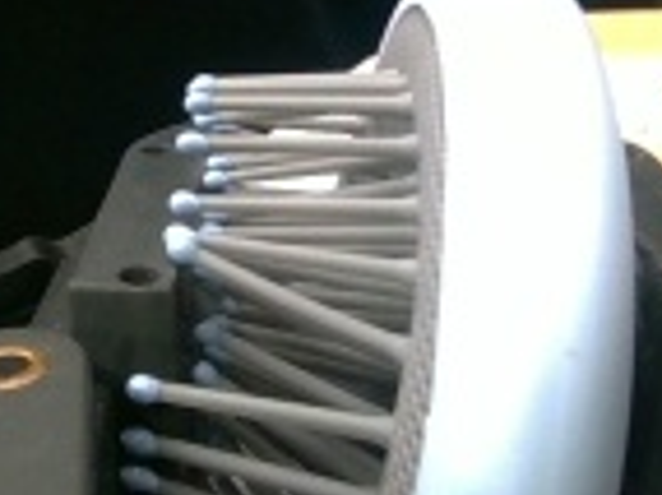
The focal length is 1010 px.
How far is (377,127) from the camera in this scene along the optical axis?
0.098 m

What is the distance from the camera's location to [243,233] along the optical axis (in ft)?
0.301

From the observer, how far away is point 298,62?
1520mm

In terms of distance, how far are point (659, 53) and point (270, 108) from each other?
480 millimetres

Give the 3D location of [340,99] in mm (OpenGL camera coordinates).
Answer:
(1, 15, -99)

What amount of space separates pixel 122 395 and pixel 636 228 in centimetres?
4.6

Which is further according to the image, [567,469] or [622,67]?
[622,67]

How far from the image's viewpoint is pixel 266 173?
0.097 m

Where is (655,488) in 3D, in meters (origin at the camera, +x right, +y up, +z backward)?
(0.026, -0.019, -0.084)

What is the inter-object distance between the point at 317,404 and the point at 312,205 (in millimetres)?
18

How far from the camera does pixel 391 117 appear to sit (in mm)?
97

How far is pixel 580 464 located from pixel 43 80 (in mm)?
1261

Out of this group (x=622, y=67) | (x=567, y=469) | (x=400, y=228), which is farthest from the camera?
(x=622, y=67)

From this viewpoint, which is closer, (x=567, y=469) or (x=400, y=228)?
(x=567, y=469)

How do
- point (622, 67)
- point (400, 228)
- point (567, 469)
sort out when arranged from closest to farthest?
1. point (567, 469)
2. point (400, 228)
3. point (622, 67)

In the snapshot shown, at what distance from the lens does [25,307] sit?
181mm

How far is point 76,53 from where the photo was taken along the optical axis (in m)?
1.275

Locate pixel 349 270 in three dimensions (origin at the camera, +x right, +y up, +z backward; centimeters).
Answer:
(0.2, -0.2, -8.8)

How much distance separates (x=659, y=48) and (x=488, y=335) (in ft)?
1.703

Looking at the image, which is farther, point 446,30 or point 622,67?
point 622,67

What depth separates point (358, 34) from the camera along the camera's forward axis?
1582mm

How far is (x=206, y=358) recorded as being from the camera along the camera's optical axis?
0.090 metres

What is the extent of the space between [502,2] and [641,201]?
0.91 inches
